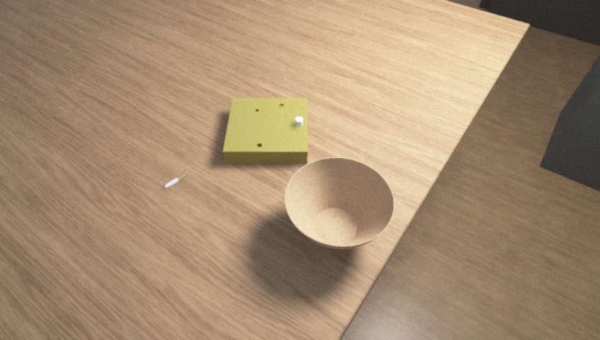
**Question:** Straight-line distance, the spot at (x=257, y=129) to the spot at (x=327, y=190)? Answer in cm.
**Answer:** approximately 17 cm

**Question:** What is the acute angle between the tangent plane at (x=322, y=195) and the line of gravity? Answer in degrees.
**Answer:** approximately 36°

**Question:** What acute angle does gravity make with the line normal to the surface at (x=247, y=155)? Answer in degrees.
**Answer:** approximately 89°

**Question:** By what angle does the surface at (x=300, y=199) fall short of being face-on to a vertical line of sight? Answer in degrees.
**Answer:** approximately 59°

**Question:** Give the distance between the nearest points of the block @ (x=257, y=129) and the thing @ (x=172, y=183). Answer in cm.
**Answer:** approximately 6 cm

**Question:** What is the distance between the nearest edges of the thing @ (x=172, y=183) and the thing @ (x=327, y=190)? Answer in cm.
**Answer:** approximately 19 cm

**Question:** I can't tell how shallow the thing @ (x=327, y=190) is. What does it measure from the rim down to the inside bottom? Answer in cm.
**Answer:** approximately 7 cm

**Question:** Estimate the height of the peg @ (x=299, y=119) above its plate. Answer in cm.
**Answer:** approximately 1 cm

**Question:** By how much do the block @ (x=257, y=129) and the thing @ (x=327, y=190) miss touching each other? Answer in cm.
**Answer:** approximately 7 cm

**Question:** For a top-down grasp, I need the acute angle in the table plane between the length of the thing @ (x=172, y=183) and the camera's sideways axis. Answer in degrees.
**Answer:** approximately 43°

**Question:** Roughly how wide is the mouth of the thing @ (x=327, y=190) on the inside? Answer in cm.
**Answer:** approximately 14 cm

